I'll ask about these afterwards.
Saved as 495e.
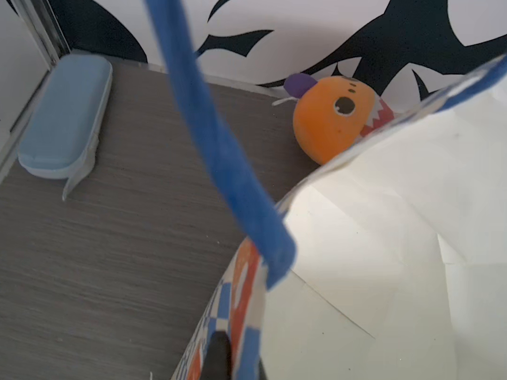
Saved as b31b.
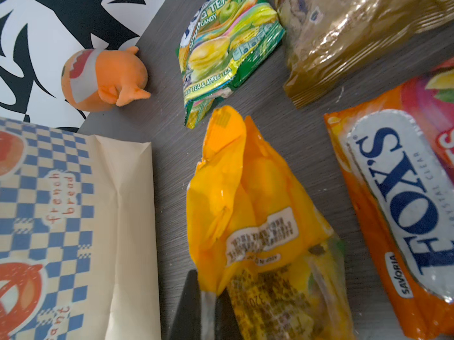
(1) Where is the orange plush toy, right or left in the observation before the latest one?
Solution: right
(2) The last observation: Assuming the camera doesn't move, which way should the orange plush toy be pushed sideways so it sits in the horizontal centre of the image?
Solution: right
